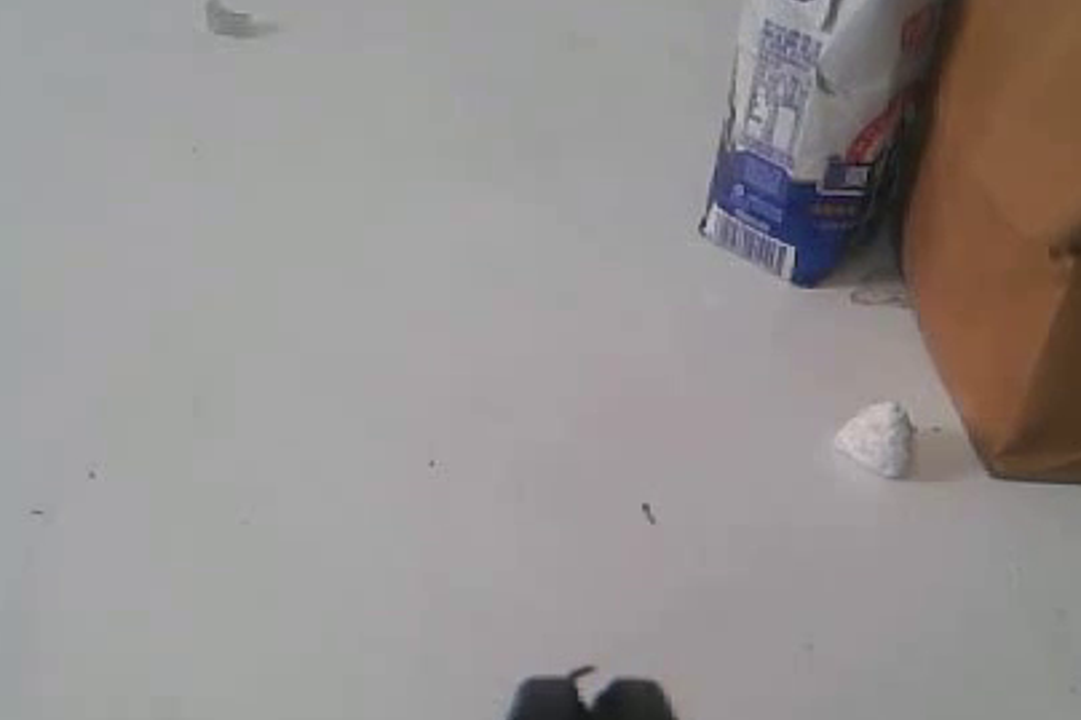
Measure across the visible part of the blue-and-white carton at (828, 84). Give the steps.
Real size ≈ 5.2 cm
Endpoints: (734, 64), (917, 104)
Size in pixels = √((917 − 734)² + (104 − 64)²) = 187 px
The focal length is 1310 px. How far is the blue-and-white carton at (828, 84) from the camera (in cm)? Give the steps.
Depth = focal length × real size ÷ size in pixels = 1310 × 5.2 ÷ 187 = 36.4 cm
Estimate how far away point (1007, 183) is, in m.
0.30
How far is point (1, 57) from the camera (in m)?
0.46
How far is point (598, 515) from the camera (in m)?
0.32
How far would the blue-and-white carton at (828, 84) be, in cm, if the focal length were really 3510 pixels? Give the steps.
Depth = focal length × real size ÷ size in pixels = 3510 × 5.2 ÷ 187 = 97.6 cm
